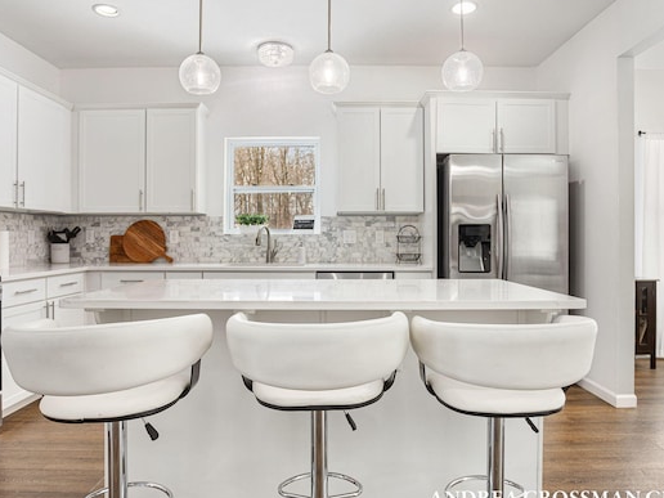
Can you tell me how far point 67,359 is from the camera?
131 cm

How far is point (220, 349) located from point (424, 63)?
3501 millimetres

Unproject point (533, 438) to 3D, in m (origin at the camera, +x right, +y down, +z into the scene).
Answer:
(0.84, 0.79, 2.13)

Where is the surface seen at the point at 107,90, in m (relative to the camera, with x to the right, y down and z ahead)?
(-2.08, -1.47, 4.59)

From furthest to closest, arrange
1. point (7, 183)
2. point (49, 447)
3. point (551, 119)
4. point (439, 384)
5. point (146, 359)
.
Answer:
point (551, 119) → point (7, 183) → point (49, 447) → point (439, 384) → point (146, 359)

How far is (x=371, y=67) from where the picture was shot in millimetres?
4611

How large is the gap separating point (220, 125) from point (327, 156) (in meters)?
1.03

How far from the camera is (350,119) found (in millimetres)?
4271

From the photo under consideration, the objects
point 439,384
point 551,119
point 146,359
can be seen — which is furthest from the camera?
point 551,119

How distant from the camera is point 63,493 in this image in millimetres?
2247

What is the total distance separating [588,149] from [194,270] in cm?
322

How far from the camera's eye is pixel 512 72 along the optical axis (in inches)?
184

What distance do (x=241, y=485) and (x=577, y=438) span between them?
1965mm

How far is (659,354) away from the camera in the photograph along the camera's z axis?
480 centimetres

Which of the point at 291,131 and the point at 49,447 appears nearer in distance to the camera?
the point at 49,447

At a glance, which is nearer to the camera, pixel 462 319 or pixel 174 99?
pixel 462 319

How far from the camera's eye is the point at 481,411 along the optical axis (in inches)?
59.5

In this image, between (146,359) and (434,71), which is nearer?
(146,359)

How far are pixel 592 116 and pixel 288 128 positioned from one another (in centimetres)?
250

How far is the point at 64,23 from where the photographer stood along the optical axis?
362 cm

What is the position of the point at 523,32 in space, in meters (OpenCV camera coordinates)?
(1.48, -1.68, 3.89)

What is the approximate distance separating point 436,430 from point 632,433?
163 cm

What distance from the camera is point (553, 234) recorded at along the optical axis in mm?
3877
